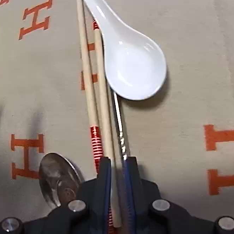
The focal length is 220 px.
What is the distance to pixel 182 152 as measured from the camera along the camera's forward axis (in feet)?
0.429

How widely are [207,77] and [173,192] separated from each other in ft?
0.253

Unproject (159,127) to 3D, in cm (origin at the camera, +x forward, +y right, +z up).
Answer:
(13.9, 2.8, -0.7)

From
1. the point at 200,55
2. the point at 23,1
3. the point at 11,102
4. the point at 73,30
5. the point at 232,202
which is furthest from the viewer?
the point at 23,1

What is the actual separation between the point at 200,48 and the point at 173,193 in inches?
3.87

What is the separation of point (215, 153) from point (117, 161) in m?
0.066

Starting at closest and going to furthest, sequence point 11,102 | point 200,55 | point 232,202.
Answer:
point 232,202 < point 200,55 < point 11,102

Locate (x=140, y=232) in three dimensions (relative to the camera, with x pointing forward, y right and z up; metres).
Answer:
(0.072, 0.009, -0.043)

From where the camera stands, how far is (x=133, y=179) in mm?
100

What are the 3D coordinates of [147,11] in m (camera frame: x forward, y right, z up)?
(0.155, 0.024, 0.083)

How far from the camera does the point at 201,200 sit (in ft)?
0.396

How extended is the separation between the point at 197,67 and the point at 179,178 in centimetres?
7.3

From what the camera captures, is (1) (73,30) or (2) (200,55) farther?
(1) (73,30)

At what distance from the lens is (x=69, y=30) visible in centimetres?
18.6

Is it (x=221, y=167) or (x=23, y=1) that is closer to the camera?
(x=221, y=167)

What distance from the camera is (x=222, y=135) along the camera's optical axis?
12.2 centimetres

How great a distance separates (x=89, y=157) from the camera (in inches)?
6.18

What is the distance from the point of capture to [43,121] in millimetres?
182

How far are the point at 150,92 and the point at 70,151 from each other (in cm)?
7.9

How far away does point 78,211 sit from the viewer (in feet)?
0.256

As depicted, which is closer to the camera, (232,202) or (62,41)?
(232,202)

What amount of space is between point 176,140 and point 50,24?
16.5cm

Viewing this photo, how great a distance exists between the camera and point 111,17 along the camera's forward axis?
0.502 ft
